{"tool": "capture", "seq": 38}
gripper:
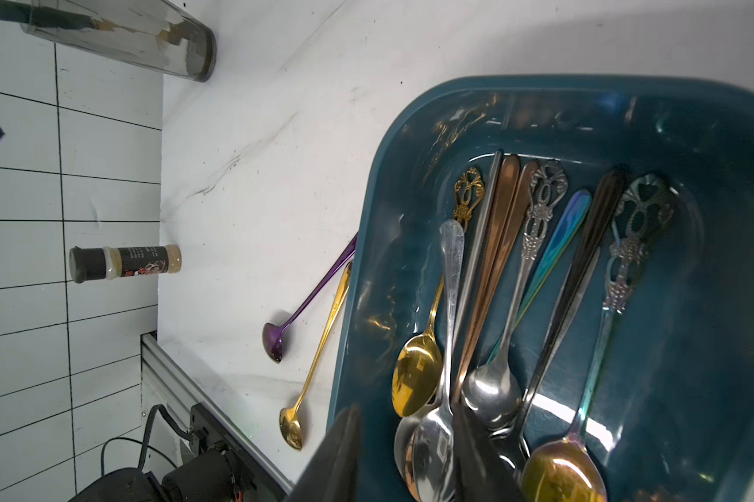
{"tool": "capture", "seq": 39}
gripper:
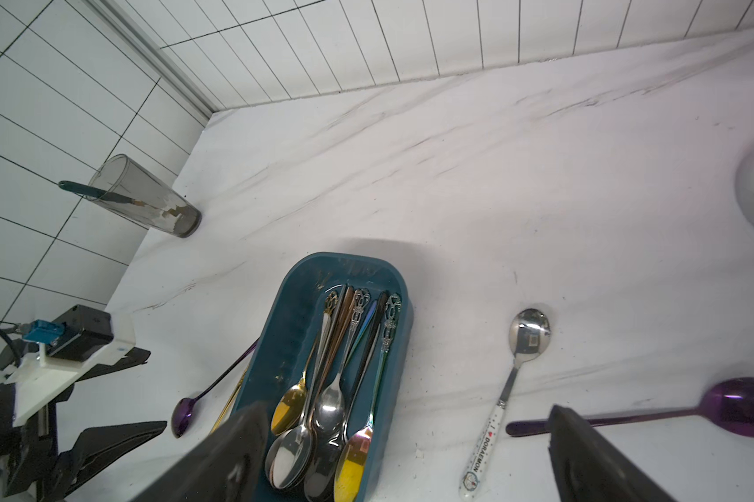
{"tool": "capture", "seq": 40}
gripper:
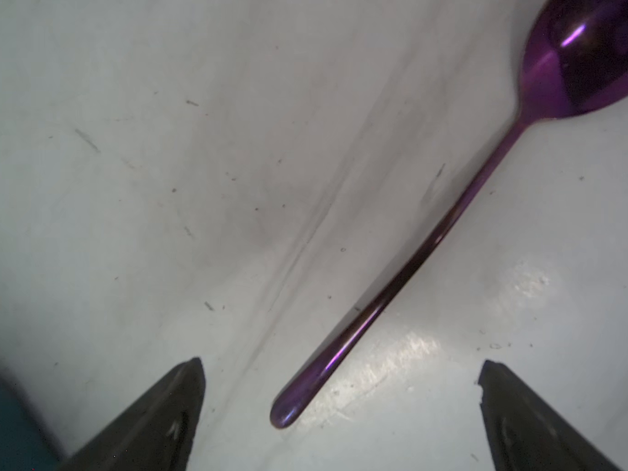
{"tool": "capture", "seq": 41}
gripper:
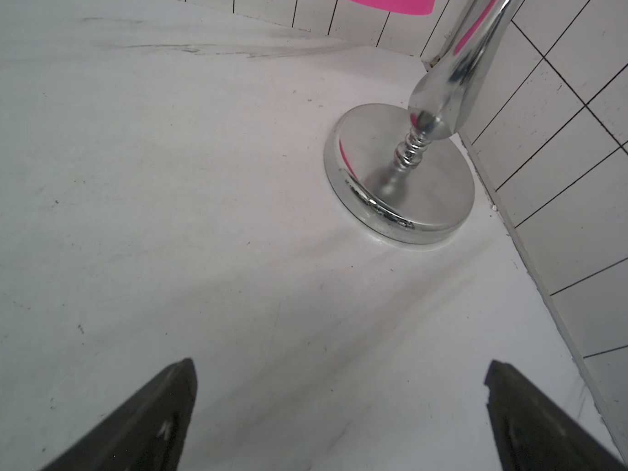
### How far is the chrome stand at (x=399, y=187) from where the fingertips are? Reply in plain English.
The chrome stand at (x=399, y=187) sits 18.4 cm from the gripper's fingertips.

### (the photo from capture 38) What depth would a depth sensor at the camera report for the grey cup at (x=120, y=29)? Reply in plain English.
The estimated depth of the grey cup at (x=120, y=29) from the camera is 28.6 cm.

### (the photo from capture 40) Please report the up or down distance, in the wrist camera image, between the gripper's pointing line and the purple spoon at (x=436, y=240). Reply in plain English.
In the eye-in-hand camera, the up/down gap between the gripper's aim and the purple spoon at (x=436, y=240) is 2.5 cm up.

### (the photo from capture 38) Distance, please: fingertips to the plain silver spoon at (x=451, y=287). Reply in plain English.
The separation between the fingertips and the plain silver spoon at (x=451, y=287) measures 11.1 cm.

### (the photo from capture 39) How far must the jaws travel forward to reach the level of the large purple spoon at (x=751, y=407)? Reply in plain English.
Along the gripper's pointing direction, the large purple spoon at (x=751, y=407) lies ahead of the fingertips by 8.9 cm.

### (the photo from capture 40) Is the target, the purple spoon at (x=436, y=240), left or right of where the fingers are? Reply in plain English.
Measured against the claw, the purple spoon at (x=436, y=240) lies right.

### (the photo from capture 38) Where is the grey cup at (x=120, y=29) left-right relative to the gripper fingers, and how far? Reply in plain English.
Lining my fingers up with the grey cup at (x=120, y=29) takes a sideways move of 27.7 cm left.

